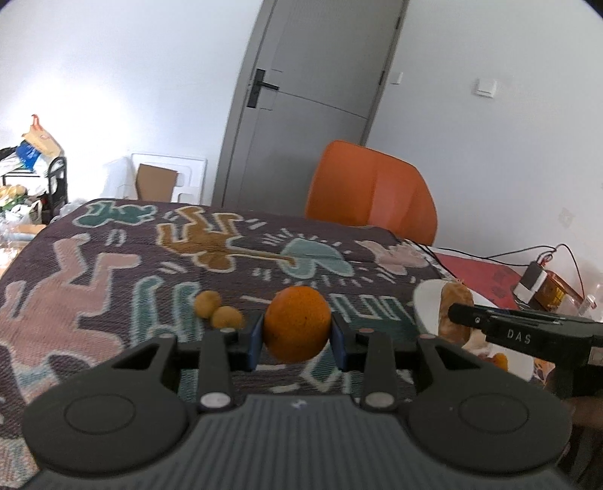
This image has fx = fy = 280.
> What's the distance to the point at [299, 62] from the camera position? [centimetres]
135.7
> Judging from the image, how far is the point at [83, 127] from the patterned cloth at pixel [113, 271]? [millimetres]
1591
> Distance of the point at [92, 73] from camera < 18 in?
no
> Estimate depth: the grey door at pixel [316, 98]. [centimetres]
150.5
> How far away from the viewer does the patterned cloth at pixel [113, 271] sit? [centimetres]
26.3
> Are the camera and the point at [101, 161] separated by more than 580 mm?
yes
